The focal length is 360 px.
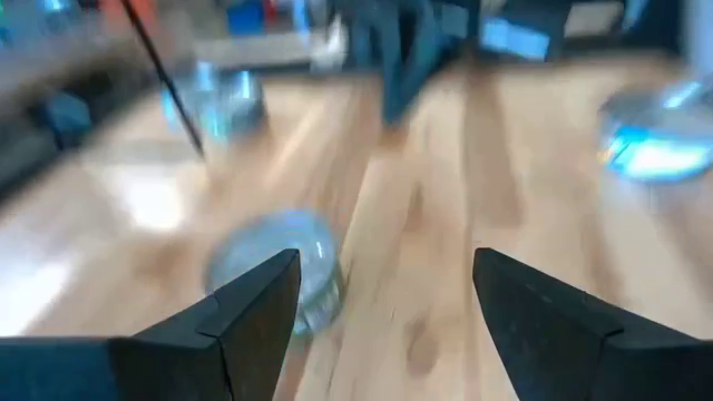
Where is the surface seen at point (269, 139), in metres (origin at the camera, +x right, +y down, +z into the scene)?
(-0.106, -0.076, 0.427)

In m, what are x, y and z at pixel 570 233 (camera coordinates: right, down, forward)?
(0.149, 0.021, 0.252)

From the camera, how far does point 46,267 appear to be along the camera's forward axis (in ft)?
1.02

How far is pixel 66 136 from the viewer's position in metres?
0.48

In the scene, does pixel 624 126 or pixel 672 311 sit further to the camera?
pixel 624 126

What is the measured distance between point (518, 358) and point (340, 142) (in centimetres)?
33.5

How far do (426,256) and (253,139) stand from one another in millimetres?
272

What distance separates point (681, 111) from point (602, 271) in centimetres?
18.9

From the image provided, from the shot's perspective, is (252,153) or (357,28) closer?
(252,153)

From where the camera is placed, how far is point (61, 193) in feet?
1.33

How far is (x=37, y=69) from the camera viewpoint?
0.26m

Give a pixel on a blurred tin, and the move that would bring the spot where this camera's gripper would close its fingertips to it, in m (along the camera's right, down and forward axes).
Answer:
(265, 240), offset (-0.070, 0.004, 0.124)

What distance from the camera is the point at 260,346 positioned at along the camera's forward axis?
74 millimetres

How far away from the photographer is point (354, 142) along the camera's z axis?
0.39 m

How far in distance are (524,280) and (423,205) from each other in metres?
0.22

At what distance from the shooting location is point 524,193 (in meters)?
0.29

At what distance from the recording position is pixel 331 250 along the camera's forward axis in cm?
22.5

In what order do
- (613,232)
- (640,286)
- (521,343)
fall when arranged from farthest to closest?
(613,232) → (640,286) → (521,343)
